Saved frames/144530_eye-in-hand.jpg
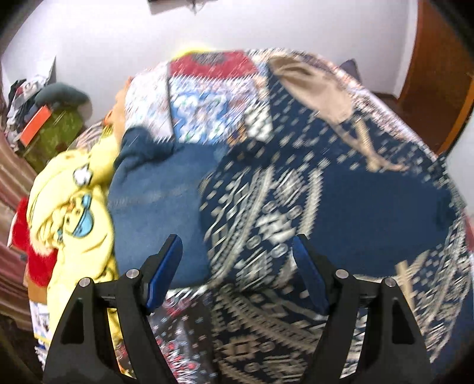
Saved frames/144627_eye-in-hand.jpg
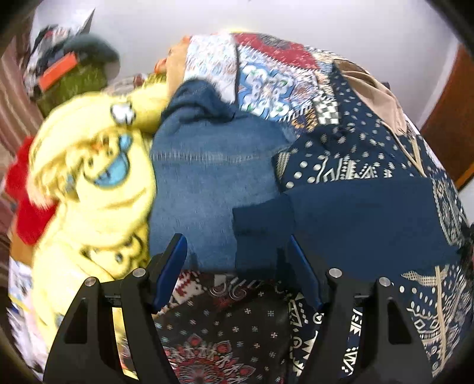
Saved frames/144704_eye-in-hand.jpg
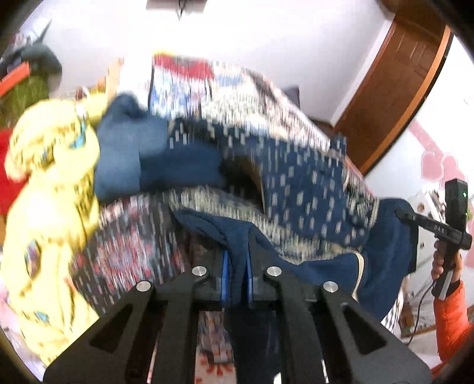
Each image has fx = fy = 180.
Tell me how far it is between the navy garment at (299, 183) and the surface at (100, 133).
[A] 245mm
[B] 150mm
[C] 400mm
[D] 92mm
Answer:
[C] 400mm
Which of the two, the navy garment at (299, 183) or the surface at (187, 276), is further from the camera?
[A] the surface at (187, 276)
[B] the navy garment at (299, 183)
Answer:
[B] the navy garment at (299, 183)
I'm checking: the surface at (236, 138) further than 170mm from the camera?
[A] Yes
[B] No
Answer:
[A] Yes
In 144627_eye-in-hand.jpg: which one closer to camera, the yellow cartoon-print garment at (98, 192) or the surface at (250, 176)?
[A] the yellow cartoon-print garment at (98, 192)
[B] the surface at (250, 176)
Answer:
[A] the yellow cartoon-print garment at (98, 192)
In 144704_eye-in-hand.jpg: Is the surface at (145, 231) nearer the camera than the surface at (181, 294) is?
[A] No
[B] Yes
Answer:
[A] No
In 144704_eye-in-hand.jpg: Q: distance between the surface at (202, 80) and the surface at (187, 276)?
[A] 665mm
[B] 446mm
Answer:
[A] 665mm
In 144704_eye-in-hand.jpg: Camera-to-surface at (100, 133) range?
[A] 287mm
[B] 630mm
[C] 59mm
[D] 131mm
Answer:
[A] 287mm
